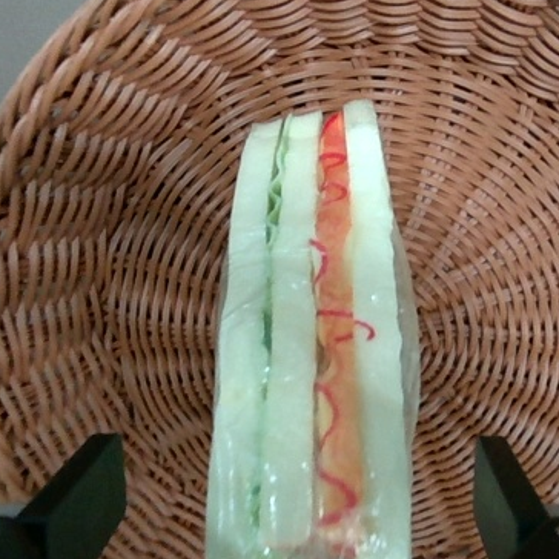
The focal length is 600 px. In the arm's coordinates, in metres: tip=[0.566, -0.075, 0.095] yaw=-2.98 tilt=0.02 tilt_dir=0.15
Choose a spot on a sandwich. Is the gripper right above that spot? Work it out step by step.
Sandwich: pixel (309, 369)
Where the gripper would land: (303, 444)
Gap right in the image: about 0.003 m
Gap up in the image: about 0.025 m
Image right, in the arm's axes = (cos(yaw), sin(yaw)) = (cos(-2.98), sin(-2.98)) = (-0.987, -0.161)
Image up, in the arm's axes = (-sin(yaw), cos(yaw)) = (0.161, -0.987)
Move = gap right * image right + gap up * image up = 0.003 * (-0.987, -0.161) + 0.025 * (0.161, -0.987) = (0.001, -0.025) m
Goal = tip + move = (0.566, -0.075) + (0.001, -0.025) = (0.567, -0.100) m
Distance to move = sqrt(0.001^2 + (-0.025)^2) = 0.025 m
Lined up (within 0.02 m)? 0.025 >= 0.02, so no
